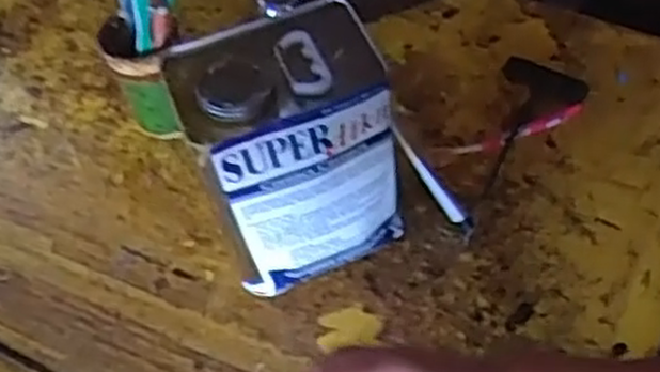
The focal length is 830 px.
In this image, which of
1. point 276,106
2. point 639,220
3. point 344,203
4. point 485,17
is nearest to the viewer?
point 276,106

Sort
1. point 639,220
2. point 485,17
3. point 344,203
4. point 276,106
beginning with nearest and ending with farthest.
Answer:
1. point 276,106
2. point 344,203
3. point 639,220
4. point 485,17

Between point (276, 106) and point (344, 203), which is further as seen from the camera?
point (344, 203)

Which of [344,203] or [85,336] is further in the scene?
[85,336]

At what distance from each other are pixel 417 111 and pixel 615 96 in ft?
0.714

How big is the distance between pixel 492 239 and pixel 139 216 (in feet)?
1.153

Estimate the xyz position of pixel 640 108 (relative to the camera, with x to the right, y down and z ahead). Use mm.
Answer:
(332, -83, 857)

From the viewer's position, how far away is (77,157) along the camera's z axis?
923 mm

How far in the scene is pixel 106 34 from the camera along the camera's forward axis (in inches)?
34.17

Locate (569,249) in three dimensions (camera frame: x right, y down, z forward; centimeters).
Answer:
(22.8, 6.1, 77.3)

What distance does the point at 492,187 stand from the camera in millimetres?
826

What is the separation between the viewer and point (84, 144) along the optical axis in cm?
93.1

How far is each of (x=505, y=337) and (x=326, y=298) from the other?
0.168 meters

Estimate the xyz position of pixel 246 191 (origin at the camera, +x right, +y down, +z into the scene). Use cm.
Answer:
(-6.2, 0.4, 65.4)

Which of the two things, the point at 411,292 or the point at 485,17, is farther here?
the point at 485,17

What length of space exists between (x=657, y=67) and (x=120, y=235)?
0.601m

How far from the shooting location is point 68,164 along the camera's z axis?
3.017ft

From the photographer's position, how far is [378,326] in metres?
0.752

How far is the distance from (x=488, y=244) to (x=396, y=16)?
1.076 ft

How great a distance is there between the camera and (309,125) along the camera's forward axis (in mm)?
623

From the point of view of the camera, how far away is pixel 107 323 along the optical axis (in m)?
0.799

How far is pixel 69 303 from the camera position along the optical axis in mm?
819

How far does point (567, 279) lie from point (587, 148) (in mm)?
157
